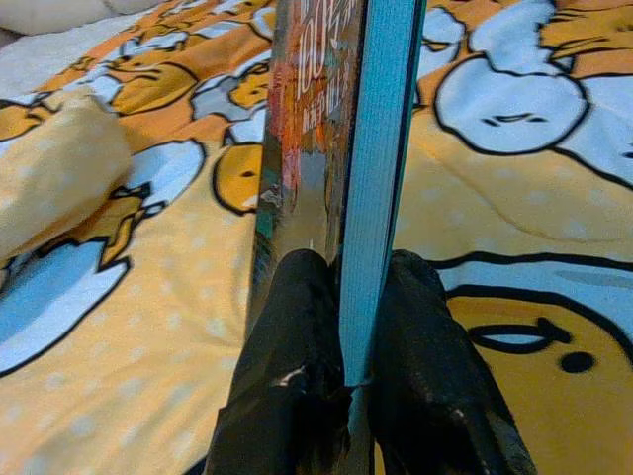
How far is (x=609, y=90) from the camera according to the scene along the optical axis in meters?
0.291

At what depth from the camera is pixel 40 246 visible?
1.058ft

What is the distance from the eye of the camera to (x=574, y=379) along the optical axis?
15.6 cm

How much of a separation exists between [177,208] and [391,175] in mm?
272

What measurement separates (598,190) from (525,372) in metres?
0.121

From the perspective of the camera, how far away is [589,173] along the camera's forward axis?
9.09 inches

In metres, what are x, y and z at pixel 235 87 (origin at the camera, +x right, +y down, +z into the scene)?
(-0.098, -0.179, 0.491)

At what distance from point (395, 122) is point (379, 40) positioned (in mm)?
14

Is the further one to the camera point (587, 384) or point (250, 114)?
point (250, 114)

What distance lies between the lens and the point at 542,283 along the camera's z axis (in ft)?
0.613

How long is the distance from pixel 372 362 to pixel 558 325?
0.138m

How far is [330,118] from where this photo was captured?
95 mm

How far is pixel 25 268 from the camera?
308 millimetres

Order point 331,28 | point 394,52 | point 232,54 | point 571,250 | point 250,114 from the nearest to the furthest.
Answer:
point 394,52 → point 331,28 → point 571,250 → point 250,114 → point 232,54

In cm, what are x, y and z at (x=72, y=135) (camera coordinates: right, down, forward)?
(-18.9, -7.7, 31.1)

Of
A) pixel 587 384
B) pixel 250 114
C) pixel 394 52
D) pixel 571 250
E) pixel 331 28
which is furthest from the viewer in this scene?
pixel 250 114

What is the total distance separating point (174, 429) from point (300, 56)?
0.173 metres

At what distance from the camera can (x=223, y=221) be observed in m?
0.289

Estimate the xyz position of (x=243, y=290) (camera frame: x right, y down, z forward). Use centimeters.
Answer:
(-4.2, 3.3, 23.5)

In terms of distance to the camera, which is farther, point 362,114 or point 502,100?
point 502,100

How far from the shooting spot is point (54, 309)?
0.275 m

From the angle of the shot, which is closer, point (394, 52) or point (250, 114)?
point (394, 52)
